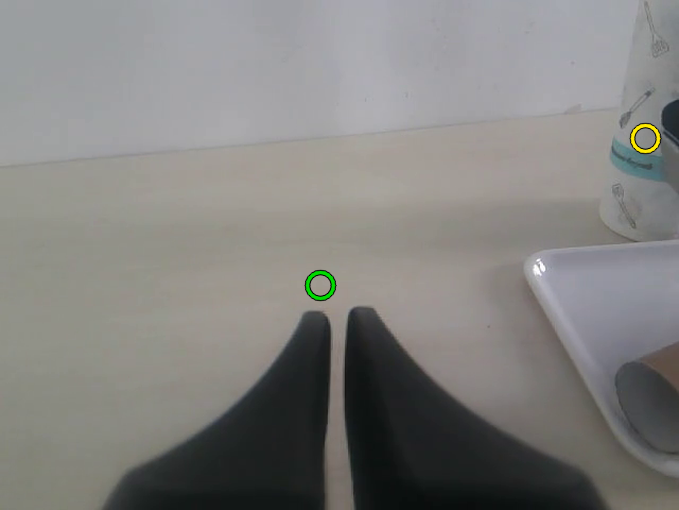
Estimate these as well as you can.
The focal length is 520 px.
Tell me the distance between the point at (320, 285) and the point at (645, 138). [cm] about 27.2 centimeters
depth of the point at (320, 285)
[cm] about 40.7 centimeters
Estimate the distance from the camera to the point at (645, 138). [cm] about 40.3 centimeters
